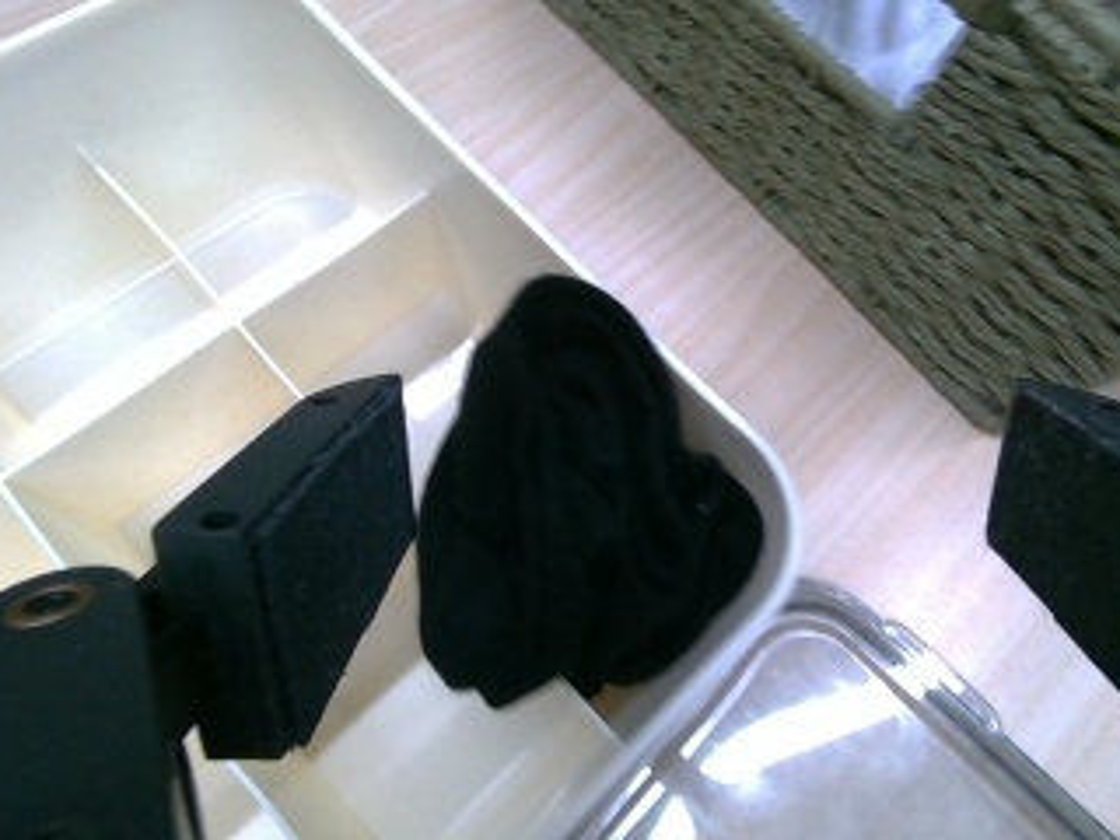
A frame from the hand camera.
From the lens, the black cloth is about 6 in away.
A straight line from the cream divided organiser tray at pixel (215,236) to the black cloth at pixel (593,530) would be 7 in long.
